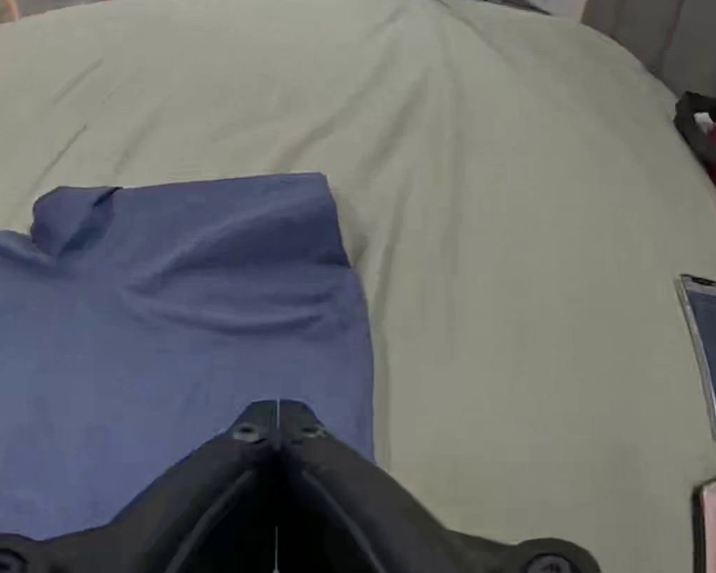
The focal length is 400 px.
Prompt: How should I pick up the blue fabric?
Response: Pinch it gently at an edge or corner and lift slowly so it doesn't bunch up or drag the sheet beneath.

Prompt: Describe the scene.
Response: A piece of blue fabric, partly folded at the top, lies on a wrinkled pale greenish sheet. A closed dark gripper reaches in from the bottom of the view. A few partly visible items sit along the right edge.

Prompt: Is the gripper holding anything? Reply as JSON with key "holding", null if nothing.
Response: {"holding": null}

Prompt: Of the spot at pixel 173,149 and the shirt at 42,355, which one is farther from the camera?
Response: The spot at pixel 173,149

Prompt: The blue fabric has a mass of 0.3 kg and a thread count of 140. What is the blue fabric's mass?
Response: The blue fabric's mass is 0.3 kg.

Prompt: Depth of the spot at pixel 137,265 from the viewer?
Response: 8.2 inches

